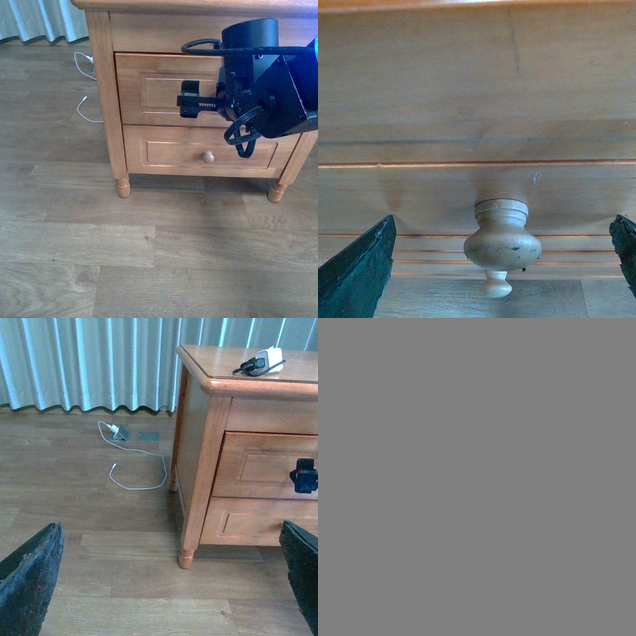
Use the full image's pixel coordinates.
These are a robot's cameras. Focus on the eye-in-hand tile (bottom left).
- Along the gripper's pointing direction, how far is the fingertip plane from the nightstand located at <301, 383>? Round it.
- About 36cm.
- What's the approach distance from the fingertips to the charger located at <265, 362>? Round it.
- About 39cm.
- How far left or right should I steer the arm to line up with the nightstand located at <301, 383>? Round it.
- Right by 25cm.
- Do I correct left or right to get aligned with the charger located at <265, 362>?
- Right.
